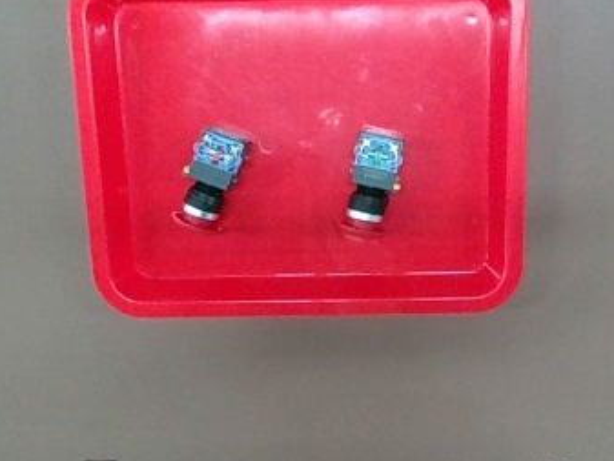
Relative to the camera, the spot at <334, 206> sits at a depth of 56.1 centimeters.
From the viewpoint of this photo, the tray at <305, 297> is 55.7 centimeters away.
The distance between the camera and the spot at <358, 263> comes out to 57.0 centimeters.
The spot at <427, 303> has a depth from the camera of 54.6 centimeters.
